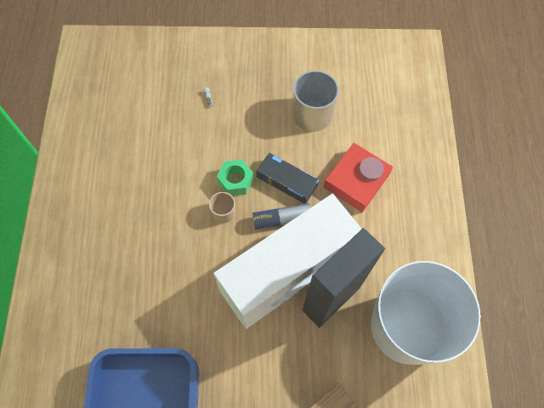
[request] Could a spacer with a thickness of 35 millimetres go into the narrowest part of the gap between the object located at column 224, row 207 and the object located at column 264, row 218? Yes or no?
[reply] no
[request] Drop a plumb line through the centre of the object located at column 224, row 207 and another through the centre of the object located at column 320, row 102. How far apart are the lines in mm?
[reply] 180 millimetres
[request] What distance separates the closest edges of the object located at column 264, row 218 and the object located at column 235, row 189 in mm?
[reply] 31 millimetres
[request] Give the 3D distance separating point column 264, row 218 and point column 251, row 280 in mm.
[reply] 108 millimetres
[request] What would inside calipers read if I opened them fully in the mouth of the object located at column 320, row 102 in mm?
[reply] 51 millimetres
